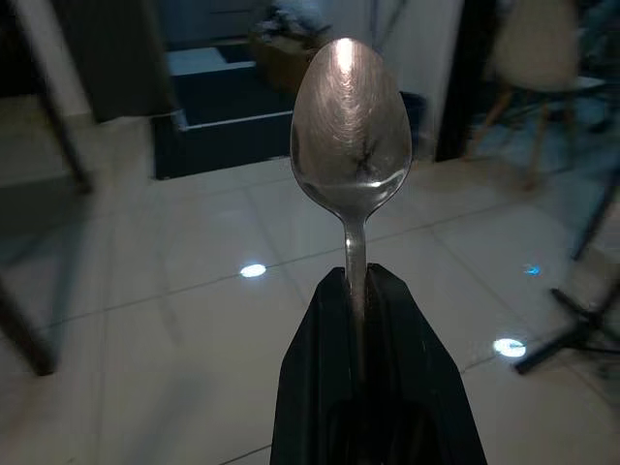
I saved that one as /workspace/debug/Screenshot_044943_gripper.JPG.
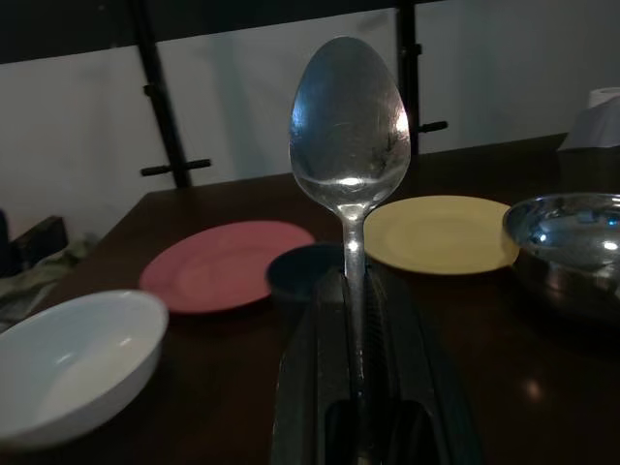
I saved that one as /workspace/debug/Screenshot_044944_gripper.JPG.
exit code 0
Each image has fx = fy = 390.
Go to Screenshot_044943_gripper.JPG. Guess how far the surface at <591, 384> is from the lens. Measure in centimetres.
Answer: about 92.4 cm
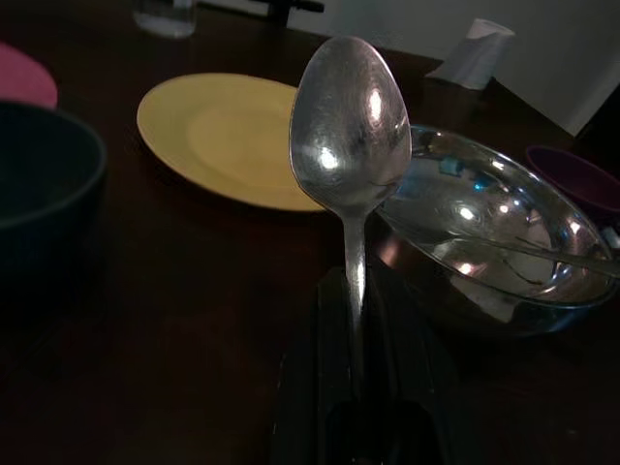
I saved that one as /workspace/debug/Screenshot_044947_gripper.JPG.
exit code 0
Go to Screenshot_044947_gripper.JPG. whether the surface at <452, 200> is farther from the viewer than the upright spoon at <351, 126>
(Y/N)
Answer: Y
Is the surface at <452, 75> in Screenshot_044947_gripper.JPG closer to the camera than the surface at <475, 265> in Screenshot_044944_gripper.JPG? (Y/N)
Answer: N
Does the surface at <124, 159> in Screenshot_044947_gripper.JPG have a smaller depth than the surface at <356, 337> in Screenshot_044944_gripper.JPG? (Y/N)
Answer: N
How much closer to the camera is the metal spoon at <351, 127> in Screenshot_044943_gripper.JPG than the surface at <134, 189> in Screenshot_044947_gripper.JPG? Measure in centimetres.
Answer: 13.8 cm
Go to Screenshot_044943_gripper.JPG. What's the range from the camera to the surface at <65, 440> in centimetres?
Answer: about 86.4 cm
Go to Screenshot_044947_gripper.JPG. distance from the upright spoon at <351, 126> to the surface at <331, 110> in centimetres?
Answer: about 0.8 cm
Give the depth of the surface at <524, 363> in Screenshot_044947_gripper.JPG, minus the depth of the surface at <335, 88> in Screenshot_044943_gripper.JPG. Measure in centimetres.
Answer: 10.7 cm
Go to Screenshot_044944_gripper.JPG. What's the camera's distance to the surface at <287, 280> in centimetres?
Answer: about 35.8 cm
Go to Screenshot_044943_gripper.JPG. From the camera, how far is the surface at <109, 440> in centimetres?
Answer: about 85.9 cm
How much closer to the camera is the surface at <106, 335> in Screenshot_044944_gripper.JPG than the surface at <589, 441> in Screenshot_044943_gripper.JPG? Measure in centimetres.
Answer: 47.9 cm
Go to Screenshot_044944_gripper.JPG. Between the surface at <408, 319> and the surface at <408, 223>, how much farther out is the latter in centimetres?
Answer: about 47.0 cm
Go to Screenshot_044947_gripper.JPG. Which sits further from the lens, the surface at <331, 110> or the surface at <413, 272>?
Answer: the surface at <413, 272>
